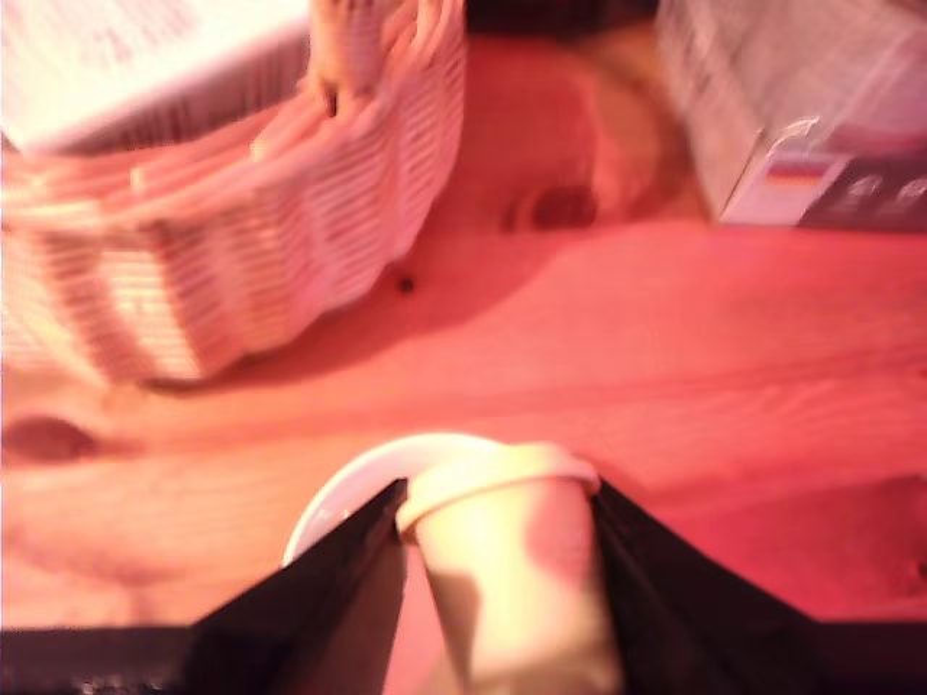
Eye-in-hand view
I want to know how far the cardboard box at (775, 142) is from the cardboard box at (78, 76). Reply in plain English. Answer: About 26.4 centimeters, straight-line.
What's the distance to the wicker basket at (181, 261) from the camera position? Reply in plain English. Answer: 18.1 centimeters from the camera.
